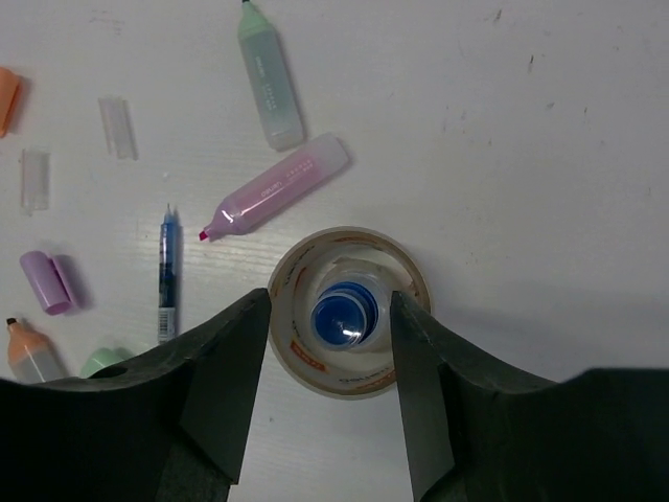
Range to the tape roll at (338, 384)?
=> 21.1 centimeters
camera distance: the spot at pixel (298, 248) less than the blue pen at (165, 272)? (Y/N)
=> Y
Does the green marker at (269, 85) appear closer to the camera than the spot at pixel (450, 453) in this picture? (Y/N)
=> N
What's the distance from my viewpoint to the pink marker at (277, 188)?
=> 24.7 centimeters
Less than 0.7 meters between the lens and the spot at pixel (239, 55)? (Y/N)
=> Y
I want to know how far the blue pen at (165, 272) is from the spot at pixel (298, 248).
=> 10.0 centimeters
